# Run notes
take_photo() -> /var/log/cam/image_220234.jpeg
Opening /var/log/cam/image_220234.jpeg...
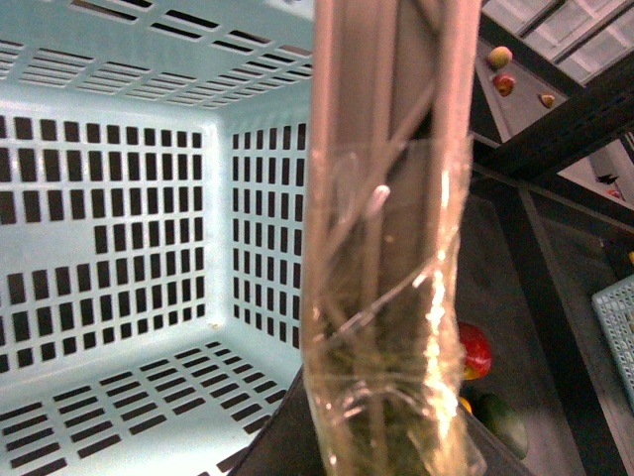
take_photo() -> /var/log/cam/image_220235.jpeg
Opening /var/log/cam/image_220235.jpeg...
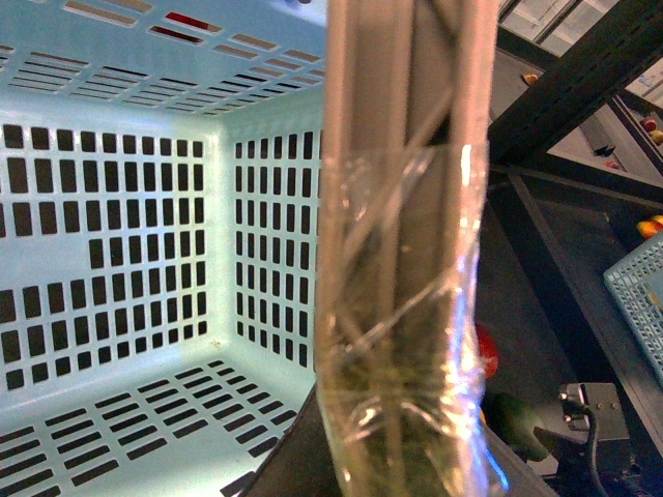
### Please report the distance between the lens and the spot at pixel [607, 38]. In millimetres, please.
675mm

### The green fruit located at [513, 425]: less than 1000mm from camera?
Yes

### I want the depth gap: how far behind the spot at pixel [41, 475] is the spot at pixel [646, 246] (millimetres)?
719mm

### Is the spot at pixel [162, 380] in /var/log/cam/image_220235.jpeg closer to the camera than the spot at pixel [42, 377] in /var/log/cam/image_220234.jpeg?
No

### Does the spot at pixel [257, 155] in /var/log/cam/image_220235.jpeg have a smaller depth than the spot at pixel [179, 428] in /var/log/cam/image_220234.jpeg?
No

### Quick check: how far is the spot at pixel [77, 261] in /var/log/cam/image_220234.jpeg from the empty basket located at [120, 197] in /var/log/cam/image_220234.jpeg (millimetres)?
56mm

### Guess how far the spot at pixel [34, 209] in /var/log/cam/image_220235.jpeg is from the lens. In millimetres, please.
263mm

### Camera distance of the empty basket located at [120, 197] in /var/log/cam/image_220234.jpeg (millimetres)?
302mm

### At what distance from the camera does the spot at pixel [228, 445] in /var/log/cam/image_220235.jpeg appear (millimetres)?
264mm

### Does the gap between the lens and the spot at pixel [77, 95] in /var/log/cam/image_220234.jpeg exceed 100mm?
Yes

